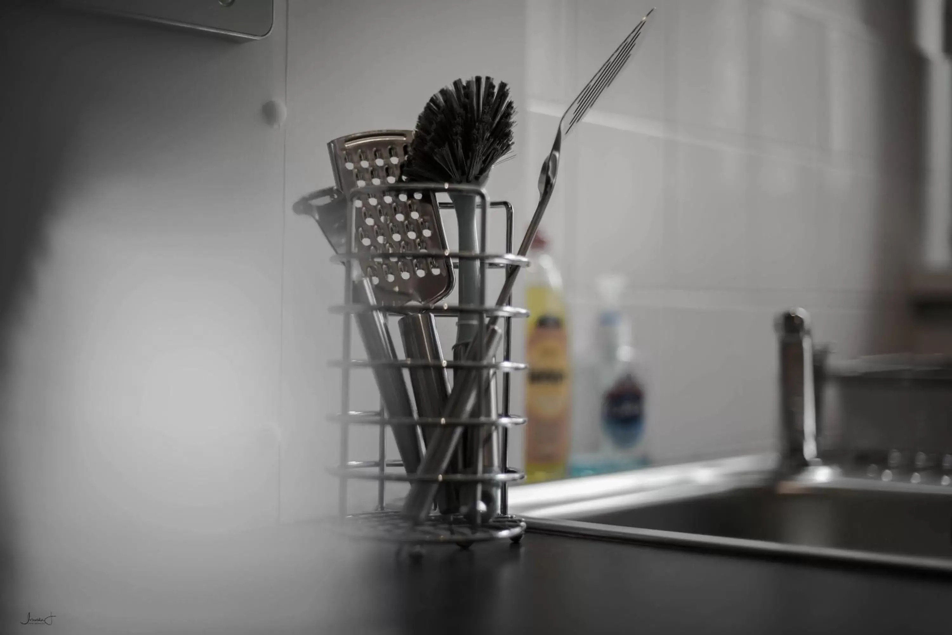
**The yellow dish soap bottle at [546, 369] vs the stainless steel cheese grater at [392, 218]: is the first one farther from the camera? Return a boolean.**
True

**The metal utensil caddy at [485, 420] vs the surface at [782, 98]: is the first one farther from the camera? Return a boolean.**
False

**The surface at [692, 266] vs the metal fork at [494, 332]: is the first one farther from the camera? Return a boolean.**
True

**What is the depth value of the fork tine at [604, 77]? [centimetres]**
Roughly 102.4cm

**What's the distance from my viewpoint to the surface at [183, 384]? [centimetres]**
Roughly 97.0cm

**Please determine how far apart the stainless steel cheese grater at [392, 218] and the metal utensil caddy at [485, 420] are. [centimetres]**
Roughly 13.0cm

